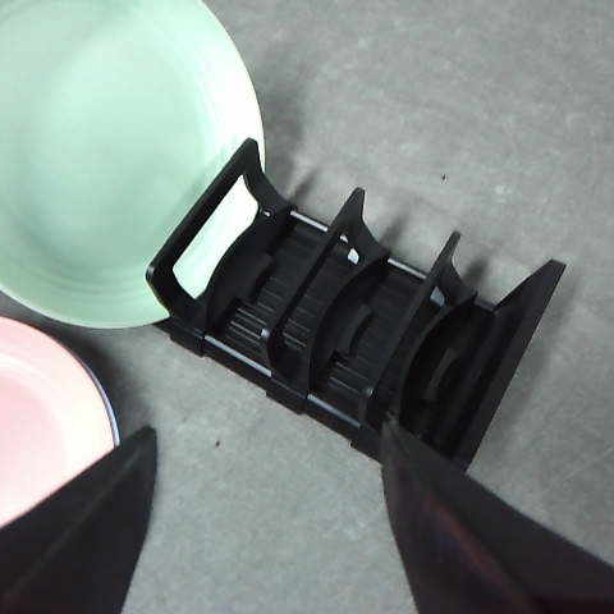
the green plate at 74,122 lateral offset from the jaws (inches) ... left: 4.2
the green plate at 74,122 forward separation from the gripper tips along the gripper's axis (inches) ... 9.1
Own-frame vertical TCP shift toward the green plate at 74,122 ... up
